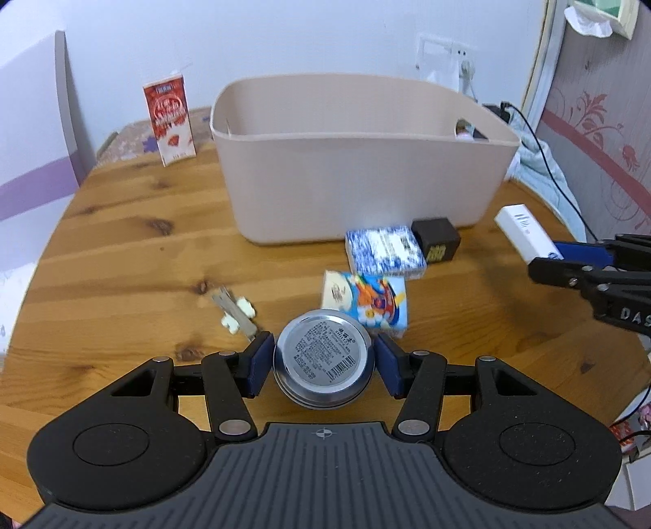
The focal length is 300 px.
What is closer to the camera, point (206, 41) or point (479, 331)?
point (479, 331)

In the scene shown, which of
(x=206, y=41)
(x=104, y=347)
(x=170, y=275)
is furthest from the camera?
(x=206, y=41)

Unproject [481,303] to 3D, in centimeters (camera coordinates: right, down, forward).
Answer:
(14.3, 3.3, 25.0)

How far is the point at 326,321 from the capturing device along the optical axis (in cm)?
14.2

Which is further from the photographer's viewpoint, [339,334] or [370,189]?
[370,189]

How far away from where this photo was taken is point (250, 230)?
0.259m

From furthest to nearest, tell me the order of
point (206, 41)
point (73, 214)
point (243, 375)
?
point (206, 41) → point (73, 214) → point (243, 375)

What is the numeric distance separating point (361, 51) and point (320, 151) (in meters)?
0.511

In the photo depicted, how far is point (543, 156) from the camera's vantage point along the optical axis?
40.6 centimetres

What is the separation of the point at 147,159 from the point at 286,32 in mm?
368

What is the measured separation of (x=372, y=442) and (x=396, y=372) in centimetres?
5.1

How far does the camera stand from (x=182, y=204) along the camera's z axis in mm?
322

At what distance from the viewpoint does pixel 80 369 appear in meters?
0.184

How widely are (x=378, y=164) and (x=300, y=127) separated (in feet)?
0.663

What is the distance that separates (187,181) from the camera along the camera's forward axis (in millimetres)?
355

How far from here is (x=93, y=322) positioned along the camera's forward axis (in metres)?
0.214

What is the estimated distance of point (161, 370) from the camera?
0.272 feet

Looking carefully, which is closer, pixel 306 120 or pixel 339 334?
pixel 339 334

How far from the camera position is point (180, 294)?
0.794 ft

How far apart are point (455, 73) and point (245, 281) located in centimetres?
58.1

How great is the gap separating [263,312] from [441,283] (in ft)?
0.520

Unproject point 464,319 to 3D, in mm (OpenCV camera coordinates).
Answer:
(120, 45, 238)

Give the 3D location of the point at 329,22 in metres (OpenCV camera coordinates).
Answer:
(0.009, -0.495, 0.467)
